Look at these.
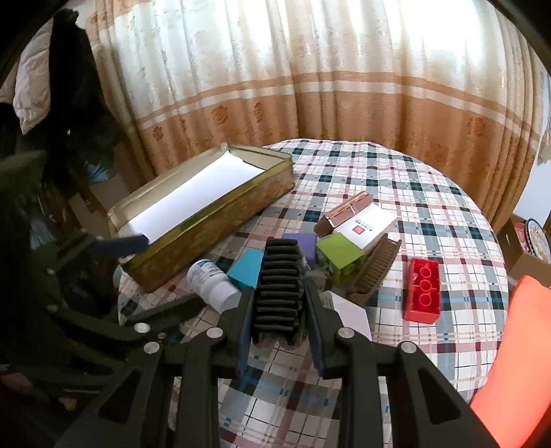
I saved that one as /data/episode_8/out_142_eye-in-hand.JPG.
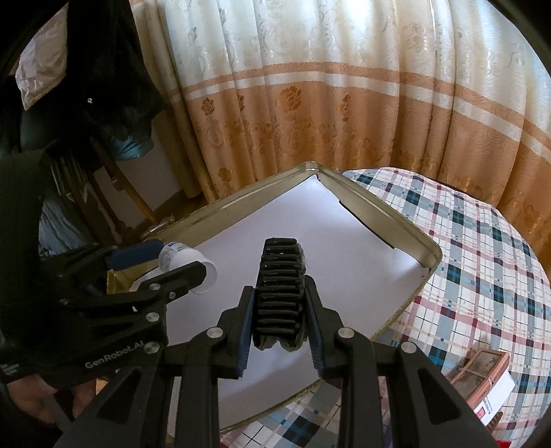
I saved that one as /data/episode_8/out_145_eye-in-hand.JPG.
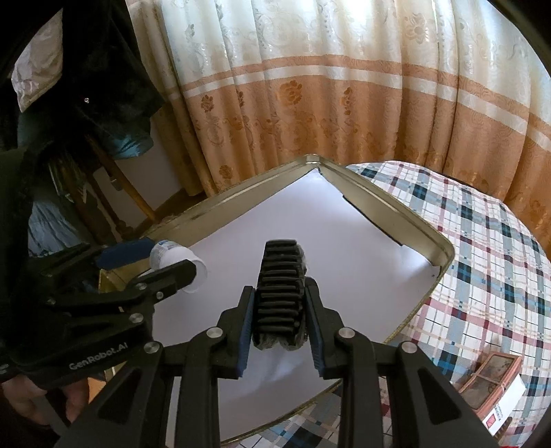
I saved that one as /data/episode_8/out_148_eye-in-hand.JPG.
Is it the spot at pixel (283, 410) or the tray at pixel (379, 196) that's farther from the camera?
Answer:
The tray at pixel (379, 196).
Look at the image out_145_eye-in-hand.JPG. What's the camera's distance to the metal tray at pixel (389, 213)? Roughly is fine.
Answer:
8 inches.
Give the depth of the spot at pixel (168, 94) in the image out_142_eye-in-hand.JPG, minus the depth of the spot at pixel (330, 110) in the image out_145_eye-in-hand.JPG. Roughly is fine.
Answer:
10 inches.
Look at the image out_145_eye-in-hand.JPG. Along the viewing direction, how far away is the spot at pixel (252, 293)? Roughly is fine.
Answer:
4 inches.
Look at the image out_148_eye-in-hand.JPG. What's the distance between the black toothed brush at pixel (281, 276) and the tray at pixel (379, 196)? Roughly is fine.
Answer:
5 inches.
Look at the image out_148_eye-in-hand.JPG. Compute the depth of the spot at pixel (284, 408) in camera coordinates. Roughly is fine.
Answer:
4 inches.
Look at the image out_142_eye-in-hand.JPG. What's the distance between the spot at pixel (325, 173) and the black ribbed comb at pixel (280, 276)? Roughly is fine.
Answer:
12 inches.
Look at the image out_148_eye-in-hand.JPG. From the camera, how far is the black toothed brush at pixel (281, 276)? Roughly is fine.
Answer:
5 inches.
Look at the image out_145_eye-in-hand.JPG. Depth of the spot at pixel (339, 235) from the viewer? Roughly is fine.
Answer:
9 inches.
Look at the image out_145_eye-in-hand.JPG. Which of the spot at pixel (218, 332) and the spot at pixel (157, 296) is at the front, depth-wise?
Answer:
The spot at pixel (218, 332).
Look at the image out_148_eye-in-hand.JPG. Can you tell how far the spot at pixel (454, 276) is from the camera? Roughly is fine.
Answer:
6 inches.
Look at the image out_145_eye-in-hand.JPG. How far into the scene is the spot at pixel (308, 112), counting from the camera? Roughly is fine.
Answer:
23 inches.
